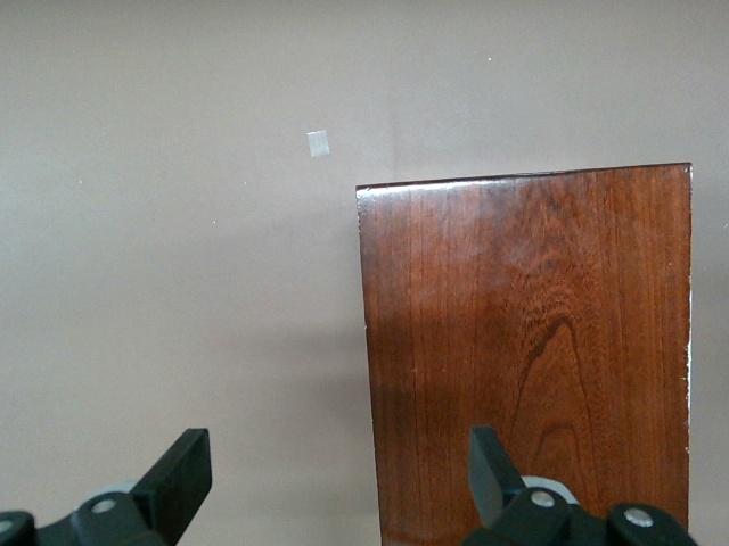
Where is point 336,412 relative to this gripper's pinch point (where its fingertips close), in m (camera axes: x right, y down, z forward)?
(-0.031, 0.116, 0.419)

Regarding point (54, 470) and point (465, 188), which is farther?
point (54, 470)

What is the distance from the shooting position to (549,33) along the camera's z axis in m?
0.518

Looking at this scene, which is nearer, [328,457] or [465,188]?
[465,188]

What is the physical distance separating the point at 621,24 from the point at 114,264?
0.691 m

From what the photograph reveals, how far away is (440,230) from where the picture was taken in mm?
343

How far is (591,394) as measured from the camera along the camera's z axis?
0.353 meters

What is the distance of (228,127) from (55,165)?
23.3cm

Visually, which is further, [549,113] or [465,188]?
[549,113]

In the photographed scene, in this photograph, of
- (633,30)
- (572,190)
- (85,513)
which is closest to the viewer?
(85,513)

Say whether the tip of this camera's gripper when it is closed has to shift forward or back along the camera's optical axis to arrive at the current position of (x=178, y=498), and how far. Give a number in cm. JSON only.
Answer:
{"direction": "back", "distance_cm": 3.7}

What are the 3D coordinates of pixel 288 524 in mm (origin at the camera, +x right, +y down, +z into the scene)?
(-109, 341, 604)

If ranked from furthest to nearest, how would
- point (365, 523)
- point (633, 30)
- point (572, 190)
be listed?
point (365, 523) > point (633, 30) > point (572, 190)

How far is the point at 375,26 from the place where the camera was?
527mm

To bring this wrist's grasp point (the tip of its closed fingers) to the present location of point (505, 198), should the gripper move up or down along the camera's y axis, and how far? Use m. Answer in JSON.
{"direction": "up", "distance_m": 0.123}

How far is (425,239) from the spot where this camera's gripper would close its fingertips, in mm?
210

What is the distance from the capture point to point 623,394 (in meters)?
0.352

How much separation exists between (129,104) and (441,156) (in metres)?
0.396

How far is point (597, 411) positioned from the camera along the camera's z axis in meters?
0.354

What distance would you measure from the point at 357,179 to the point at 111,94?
0.328 meters

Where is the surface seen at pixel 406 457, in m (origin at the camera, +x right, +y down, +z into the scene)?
(0.032, 0.149, 0.365)

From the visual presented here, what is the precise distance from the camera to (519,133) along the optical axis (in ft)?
1.748

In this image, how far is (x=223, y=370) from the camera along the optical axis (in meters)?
0.584

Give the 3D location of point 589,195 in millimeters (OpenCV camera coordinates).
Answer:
(169, -63, 336)

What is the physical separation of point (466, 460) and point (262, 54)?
19.87 inches

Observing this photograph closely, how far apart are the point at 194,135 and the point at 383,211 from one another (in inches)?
13.17

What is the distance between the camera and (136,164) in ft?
1.833
